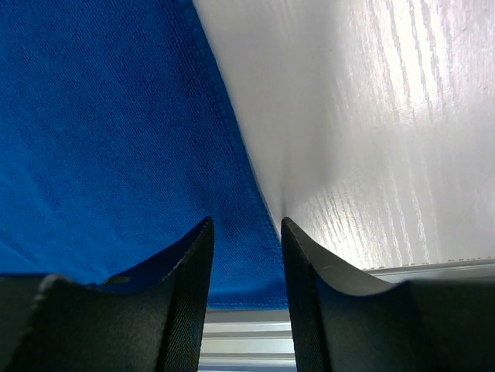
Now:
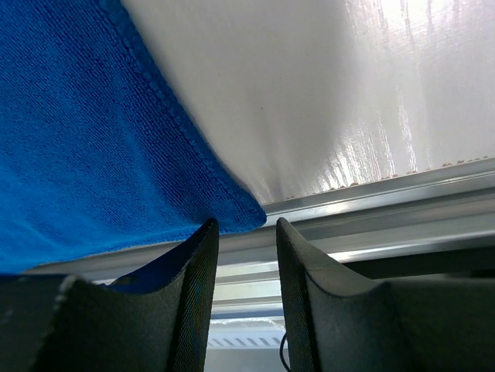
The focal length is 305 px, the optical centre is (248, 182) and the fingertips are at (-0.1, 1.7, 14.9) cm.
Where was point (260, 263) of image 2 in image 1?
[274, 322]
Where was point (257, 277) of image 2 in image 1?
[270, 334]
